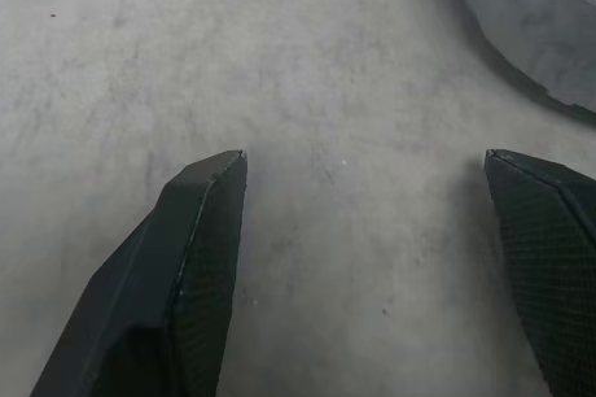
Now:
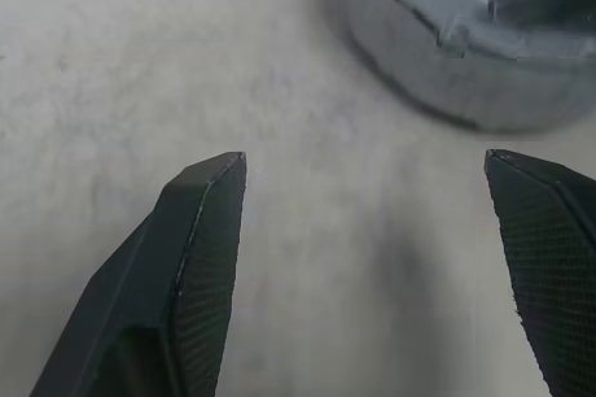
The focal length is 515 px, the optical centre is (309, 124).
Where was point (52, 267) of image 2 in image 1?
[96, 259]
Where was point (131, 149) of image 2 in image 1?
[193, 121]
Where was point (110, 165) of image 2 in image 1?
[168, 138]
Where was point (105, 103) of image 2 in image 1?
[165, 67]
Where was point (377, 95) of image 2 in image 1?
[491, 62]
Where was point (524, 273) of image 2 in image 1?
on the gripper
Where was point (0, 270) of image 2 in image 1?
[37, 258]
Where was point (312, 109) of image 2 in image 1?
[411, 78]
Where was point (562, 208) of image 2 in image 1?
on the gripper
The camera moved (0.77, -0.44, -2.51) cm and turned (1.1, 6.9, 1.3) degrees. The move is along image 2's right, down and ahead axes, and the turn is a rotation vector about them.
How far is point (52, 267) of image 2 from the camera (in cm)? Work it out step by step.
Match in image 1: (96, 259)
Lens distortion: small
Without the rotation = (96, 259) rotated by (-1.1, -6.9, -1.3) degrees = (21, 284)
Shift in x = 21 - 52 = -31 px
Pixels from centre = 21 - 309 = -288 px
Depth = (focal length * move right - pixels from centre * move ahead) / shift = (515 * 0.77 - (-288) * (-2.51)) / (-31) = (396.55 - 722.88) / (-31) = -326.33 / (-31) = 10.5 cm
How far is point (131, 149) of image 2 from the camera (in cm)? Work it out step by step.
Match in image 1: (193, 121)
Lens distortion: small
Without the rotation = (193, 121) rotated by (-1.1, -6.9, -1.3) degrees = (126, 134)
Shift in y = 134 - 149 = -15 px
Pixels from centre = 134 - 124 = 10 px
Depth = (focal length * move down - pixels from centre * move ahead) / shift = (515 * (-0.44) - 10 * (-2.51)) / (-15) = (-226.6 - (-25.1)) / (-15) = -201.5 / (-15) = 13.4 cm
